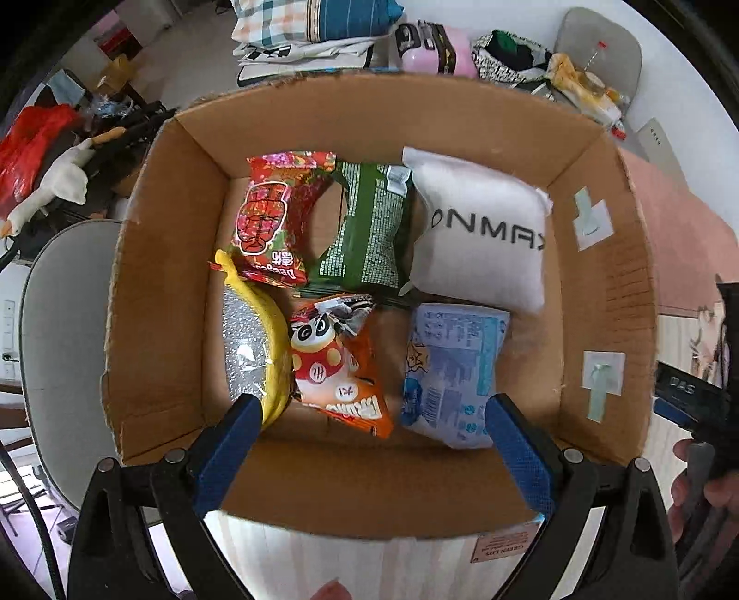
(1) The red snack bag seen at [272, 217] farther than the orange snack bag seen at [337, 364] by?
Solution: 2.6 centimeters
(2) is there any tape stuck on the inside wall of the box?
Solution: yes, there are pieces of tape on the right-hand wall.
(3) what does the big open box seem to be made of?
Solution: it looks like it's made of brown cardboard.
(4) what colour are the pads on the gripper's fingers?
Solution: dark blue
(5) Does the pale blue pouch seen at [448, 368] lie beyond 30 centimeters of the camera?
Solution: no
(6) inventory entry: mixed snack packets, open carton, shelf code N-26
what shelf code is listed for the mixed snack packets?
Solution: N-26
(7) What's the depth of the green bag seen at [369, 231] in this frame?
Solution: 19.3 centimeters
